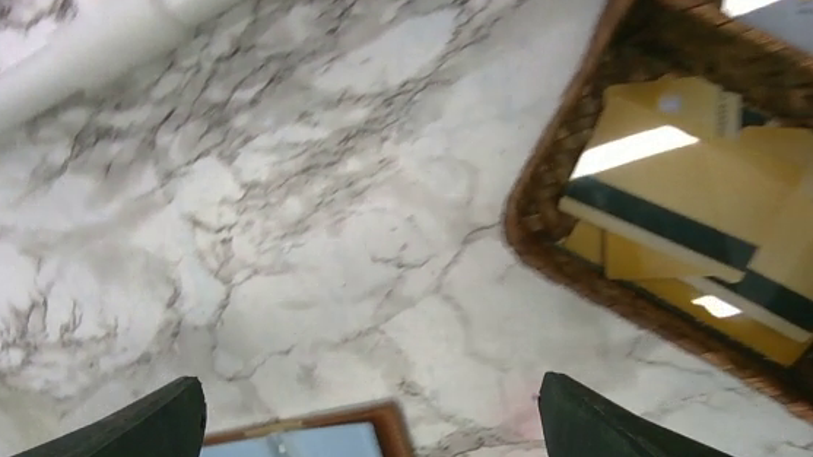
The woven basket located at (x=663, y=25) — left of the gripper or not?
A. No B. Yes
A.
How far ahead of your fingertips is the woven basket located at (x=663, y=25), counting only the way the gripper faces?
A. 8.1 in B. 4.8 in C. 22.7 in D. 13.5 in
B.
